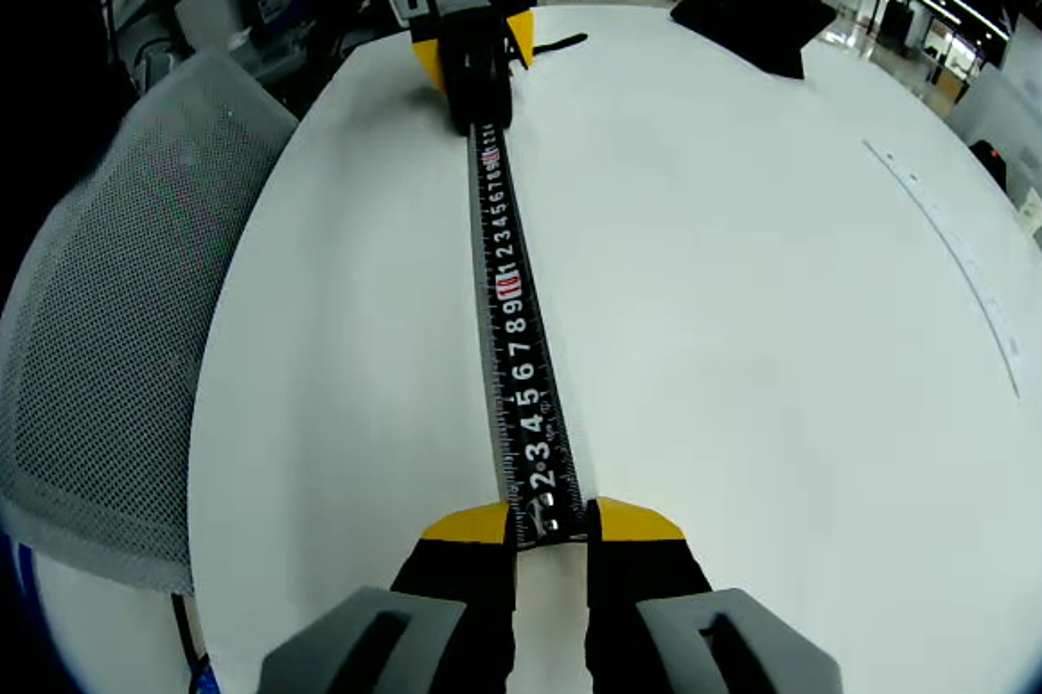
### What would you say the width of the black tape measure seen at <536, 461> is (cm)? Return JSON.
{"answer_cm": 2.5}

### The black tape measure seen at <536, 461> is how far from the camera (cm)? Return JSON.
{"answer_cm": 12.5}

